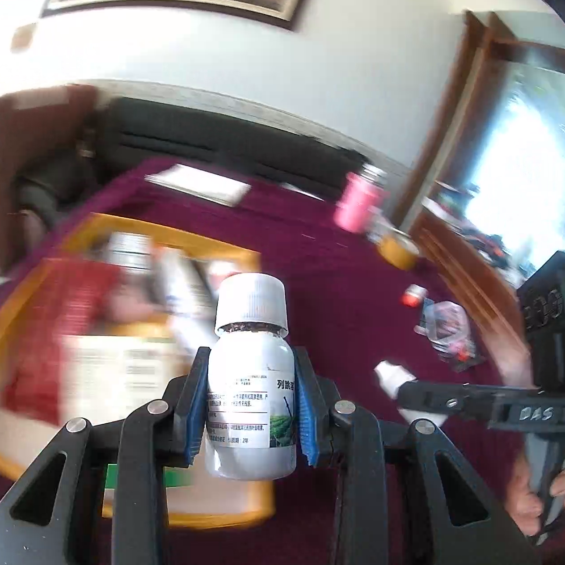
Query: Stretching a string straight from the camera to each, which of the white labelled bottle @ (x=251, y=424) or the yellow tape roll needs less string?
Result: the white labelled bottle
Query: To guard the white labelled bottle @ (x=251, y=424) against a sideways collision with the yellow tape roll, on which side of the white labelled bottle @ (x=251, y=424) should a bumper go, left or right?
Result: right
Query: To move the view from the white labelled bottle @ (x=251, y=424) over to the yellow tape roll, should the camera pan right or left?
Result: right
Query: If the yellow tape roll and the white labelled bottle @ (x=251, y=424) swapped places, would the yellow tape roll end up closer to the camera than it is now?
Result: yes
